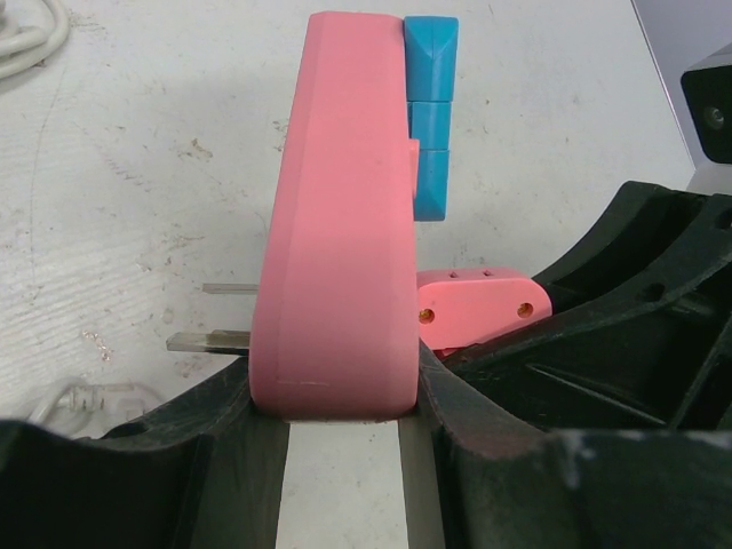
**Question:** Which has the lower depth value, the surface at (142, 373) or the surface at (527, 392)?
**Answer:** surface at (527, 392)

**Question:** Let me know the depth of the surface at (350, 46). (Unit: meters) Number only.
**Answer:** 0.141

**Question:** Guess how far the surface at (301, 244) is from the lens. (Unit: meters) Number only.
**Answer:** 0.100

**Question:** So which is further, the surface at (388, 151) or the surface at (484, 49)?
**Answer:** surface at (484, 49)

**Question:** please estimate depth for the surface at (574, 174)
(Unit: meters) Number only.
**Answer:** 0.501

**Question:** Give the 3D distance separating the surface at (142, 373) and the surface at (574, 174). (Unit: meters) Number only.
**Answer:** 0.434

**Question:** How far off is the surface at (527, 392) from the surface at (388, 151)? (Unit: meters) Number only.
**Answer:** 0.103

